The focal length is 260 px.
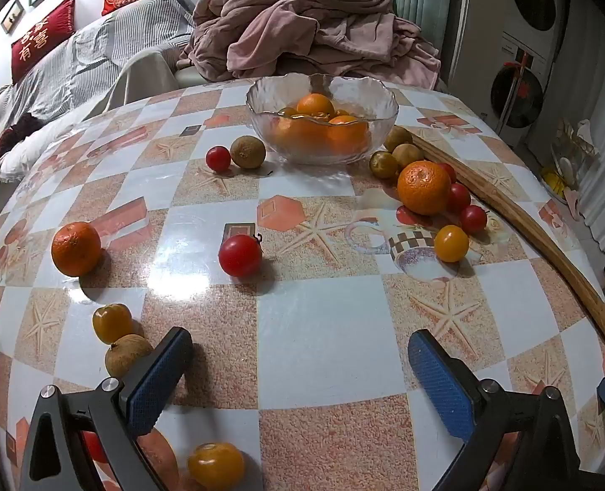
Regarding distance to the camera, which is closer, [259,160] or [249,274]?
[249,274]

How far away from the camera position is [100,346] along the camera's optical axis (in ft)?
0.332

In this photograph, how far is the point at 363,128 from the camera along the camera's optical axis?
154mm

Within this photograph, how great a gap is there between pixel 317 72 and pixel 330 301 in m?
0.759

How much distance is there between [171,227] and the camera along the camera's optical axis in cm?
15.4

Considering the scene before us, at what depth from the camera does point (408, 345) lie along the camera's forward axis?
105 mm

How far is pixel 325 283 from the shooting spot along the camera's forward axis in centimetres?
13.1

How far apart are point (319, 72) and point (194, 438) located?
32.72 inches

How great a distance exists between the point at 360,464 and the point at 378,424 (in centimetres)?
2.0

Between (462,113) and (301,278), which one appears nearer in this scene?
(301,278)

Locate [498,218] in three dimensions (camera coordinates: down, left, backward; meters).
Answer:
(-0.023, -0.160, -0.166)

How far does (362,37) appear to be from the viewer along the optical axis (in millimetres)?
573

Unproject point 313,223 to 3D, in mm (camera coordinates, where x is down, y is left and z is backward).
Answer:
(-14, -7, -156)

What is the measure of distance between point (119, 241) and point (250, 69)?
0.693 metres

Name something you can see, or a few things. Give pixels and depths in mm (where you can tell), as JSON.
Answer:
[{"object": "brown longan", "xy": [128, 354], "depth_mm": 82}, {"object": "glass bowl", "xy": [382, 108]}, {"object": "pink blanket", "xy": [309, 24]}, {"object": "red tomato", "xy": [240, 255], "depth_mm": 122}, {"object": "orange", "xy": [75, 248]}, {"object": "yellow tomato", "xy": [216, 466], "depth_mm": 62}]

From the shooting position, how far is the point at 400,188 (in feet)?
0.517

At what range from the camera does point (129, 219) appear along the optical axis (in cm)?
16.0

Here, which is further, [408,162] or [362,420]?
[408,162]
